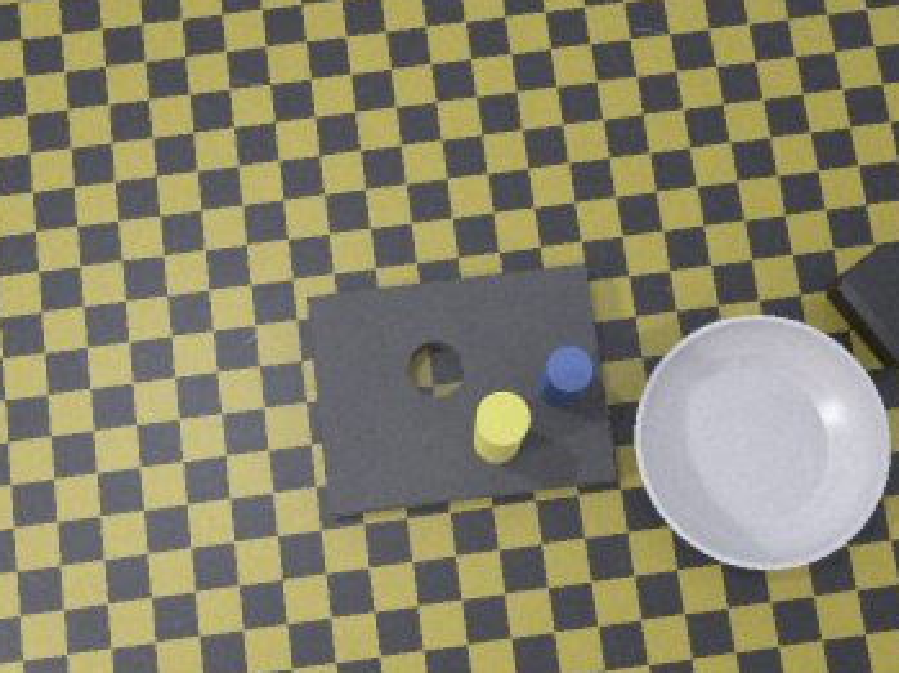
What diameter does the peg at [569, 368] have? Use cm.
1.5 cm.
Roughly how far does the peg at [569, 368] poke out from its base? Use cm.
3.8 cm.
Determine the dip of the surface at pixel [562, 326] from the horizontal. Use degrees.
0 deg.
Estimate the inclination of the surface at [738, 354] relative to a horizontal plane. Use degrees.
38 deg.
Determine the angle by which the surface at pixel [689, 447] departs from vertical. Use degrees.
90 deg.
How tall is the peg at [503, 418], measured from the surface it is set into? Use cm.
5.9 cm.
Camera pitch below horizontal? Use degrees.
78 deg.
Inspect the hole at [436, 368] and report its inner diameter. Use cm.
2.0 cm.
